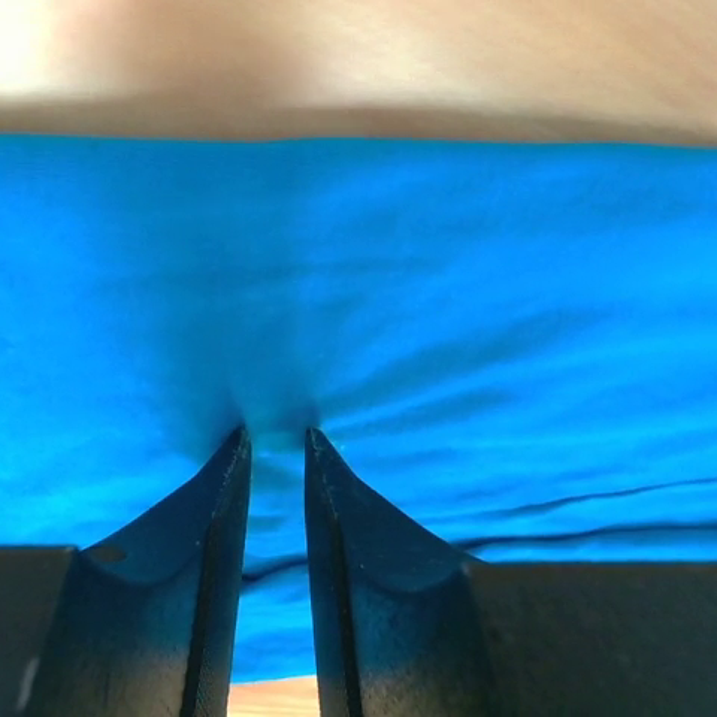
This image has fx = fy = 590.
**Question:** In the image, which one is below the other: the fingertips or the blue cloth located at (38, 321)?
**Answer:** the fingertips

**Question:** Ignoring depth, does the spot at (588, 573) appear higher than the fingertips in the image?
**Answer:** no

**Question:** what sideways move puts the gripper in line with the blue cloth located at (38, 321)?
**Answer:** 1.9 inches left

